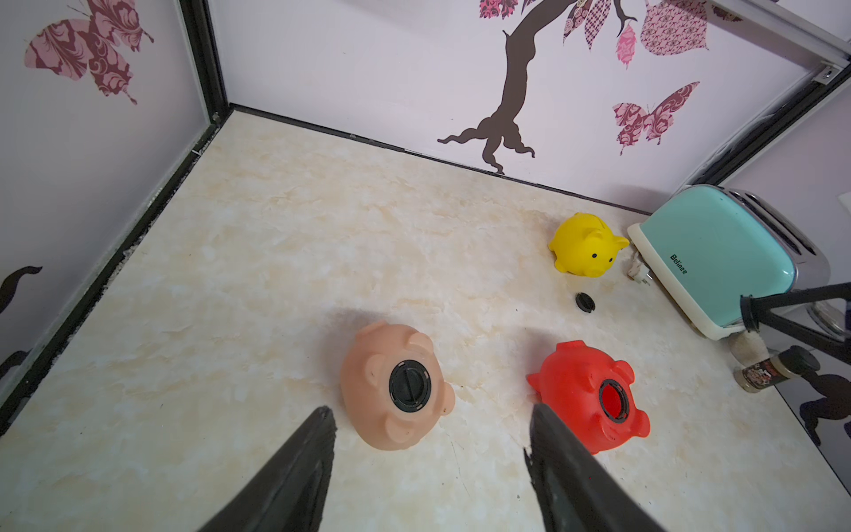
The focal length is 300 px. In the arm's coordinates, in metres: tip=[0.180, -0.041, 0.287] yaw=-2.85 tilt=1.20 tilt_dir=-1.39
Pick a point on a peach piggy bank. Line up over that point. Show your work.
Peach piggy bank: at (397, 394)
Where the gripper would land: (353, 496)
Gap right in the image: about 0.022 m
Gap up in the image: about 0.066 m
Image right, in the arm's axes = (cos(yaw), sin(yaw)) = (cos(-2.85), sin(-2.85)) = (-0.958, -0.287)
Image up, in the arm's axes = (-sin(yaw), cos(yaw)) = (0.287, -0.958)
Move = gap right * image right + gap up * image up = 0.022 * (-0.958, -0.287) + 0.066 * (0.287, -0.958) = (-0.002, -0.070) m
Target = tip + move = (0.180, -0.041) + (-0.002, -0.070) = (0.178, -0.111) m
Length of the move = sqrt((-0.002)^2 + (-0.070)^2) = 0.070 m
Lined up already (within 0.02 m)? 0.070 >= 0.02, so no
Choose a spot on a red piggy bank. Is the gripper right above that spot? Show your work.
Red piggy bank: at (580, 383)
Where the gripper would land: (353, 496)
Gap right in the image: about 0.237 m
Gap up in the image: about 0.096 m
Image right, in the arm's axes = (cos(yaw), sin(yaw)) = (cos(-2.85), sin(-2.85)) = (-0.958, -0.287)
Image up, in the arm's axes = (-sin(yaw), cos(yaw)) = (0.287, -0.958)
Move = gap right * image right + gap up * image up = 0.237 * (-0.958, -0.287) + 0.096 * (0.287, -0.958) = (-0.199, -0.160) m
Target = tip + move = (0.180, -0.041) + (-0.199, -0.160) = (-0.019, -0.201) m
Length of the move = sqrt((-0.199)^2 + (-0.160)^2) = 0.255 m
Lined up (within 0.02 m)? 0.255 >= 0.02, so no
